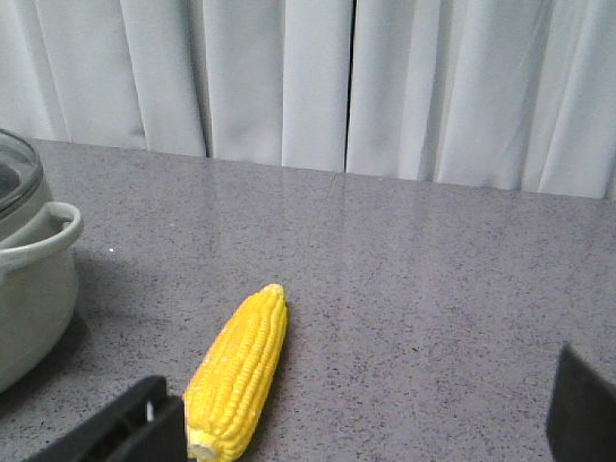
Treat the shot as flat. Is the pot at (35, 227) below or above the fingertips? above
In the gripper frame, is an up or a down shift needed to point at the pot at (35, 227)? down
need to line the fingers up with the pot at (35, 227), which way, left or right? left
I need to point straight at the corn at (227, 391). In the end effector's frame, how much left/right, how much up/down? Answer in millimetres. left by 84 millimetres / down by 132 millimetres
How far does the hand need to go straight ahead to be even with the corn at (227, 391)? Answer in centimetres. about 20.4 centimetres
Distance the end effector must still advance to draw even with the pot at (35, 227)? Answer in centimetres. about 25.4 centimetres
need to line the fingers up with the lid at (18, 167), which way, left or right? left
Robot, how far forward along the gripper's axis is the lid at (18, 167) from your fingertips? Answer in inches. about 12.1 inches
